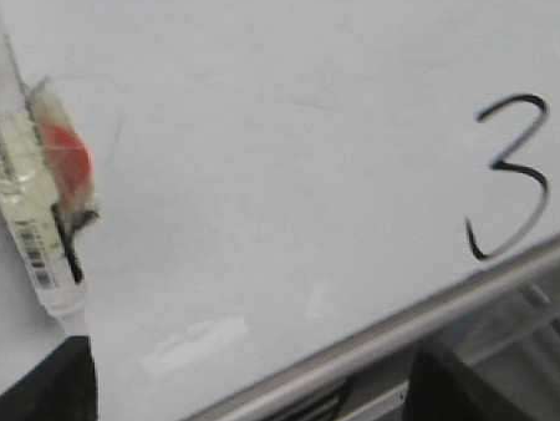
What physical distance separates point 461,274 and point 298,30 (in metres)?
0.151

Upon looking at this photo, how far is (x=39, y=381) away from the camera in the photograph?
91 millimetres

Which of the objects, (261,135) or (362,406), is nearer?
(261,135)

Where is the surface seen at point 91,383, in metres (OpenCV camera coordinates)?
(-0.032, 0.030, 0.105)

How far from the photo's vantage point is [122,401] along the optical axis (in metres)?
0.236

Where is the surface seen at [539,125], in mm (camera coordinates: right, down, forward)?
(117, -38, 284)

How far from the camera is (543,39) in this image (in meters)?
0.264

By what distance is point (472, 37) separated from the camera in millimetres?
247

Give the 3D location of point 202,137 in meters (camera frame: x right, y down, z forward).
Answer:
(-0.027, -0.025, 0.210)

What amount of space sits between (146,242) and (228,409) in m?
0.089

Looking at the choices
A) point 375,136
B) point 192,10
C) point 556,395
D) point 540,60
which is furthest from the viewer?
point 556,395

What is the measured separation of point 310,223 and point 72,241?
0.320ft

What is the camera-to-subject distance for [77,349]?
0.335 ft

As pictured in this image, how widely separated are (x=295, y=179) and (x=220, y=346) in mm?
74

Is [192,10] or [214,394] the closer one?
[192,10]

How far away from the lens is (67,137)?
7.25 inches

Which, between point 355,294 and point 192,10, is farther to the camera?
point 355,294

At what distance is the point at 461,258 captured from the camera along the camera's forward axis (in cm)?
29.5

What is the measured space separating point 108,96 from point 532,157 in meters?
0.197

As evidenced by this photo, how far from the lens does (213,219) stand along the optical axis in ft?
0.736

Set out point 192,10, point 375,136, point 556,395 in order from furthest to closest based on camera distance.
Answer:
point 556,395 → point 375,136 → point 192,10

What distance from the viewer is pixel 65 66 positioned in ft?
0.594

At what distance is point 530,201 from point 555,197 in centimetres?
1.7
